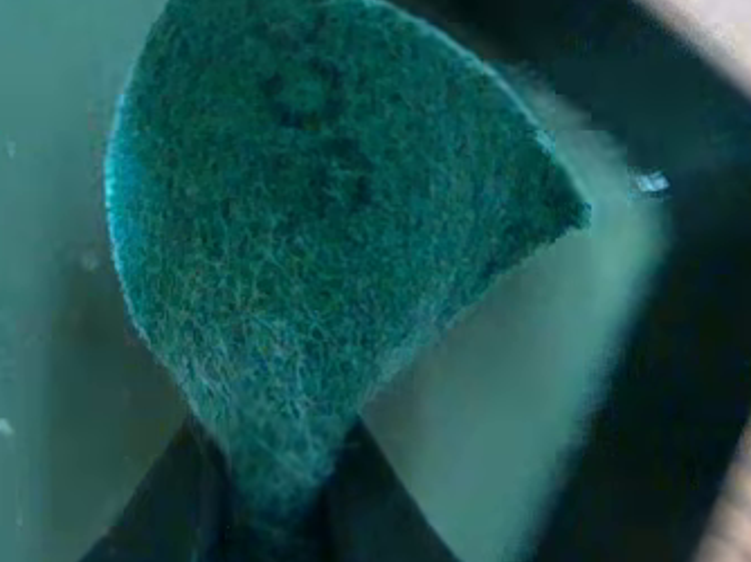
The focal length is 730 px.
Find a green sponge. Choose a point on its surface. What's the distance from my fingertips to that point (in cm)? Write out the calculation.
Where the fingertips would meet: at (267, 435), depth ≈ 9.5 cm
Green sponge: at (340, 183), depth ≈ 7.5 cm
Ahead = object depth - fingertip depth = 7.5 - 9.5 = -2.0 cm
Right of the fingertips ≈ 0.8 cm
Down from the fingertips ≈ -3.3 cm
Total distance = sqrt(ahead^2 + right^2 + down^2) = sqrt((-2.0)^2 + 0.8^2 + (-3.3)^2) = 3.9 cm
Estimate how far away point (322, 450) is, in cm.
7.1
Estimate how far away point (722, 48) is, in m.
0.208
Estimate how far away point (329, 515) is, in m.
0.066
